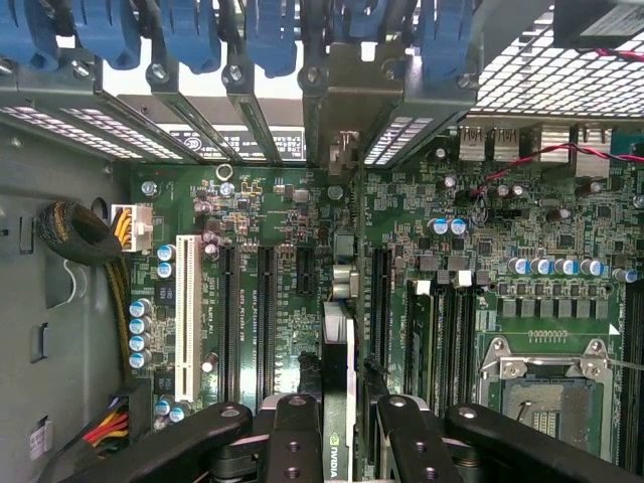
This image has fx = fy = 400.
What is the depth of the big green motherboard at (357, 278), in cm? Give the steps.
True span ≈ 27.3 cm
Endpoints: (145, 253), (633, 312)
Span in the image = sqrt((633 - 145)^2 + (312 - 253)^2) = 492 px
Distance from the camera = focal length * true span / span in the image = 400 * 27.3 / 492 = 22.2 cm
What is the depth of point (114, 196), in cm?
20.6
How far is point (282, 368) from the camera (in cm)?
21.6
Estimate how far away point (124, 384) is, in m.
0.207
